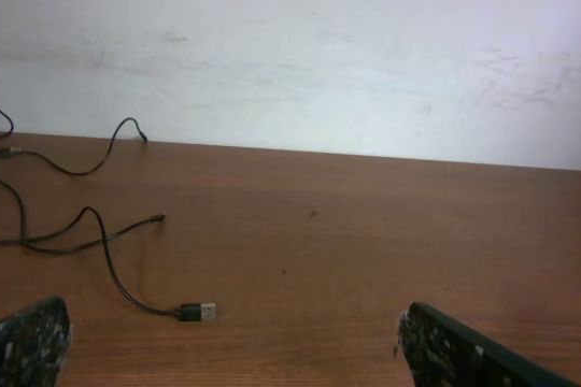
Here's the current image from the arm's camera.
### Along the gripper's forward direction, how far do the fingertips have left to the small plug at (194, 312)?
The small plug at (194, 312): 15.2 centimetres.

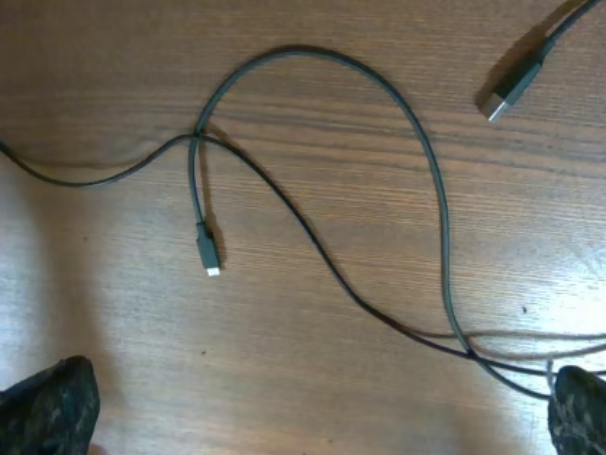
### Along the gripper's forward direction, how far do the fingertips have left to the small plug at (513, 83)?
The small plug at (513, 83): 18.6 centimetres.

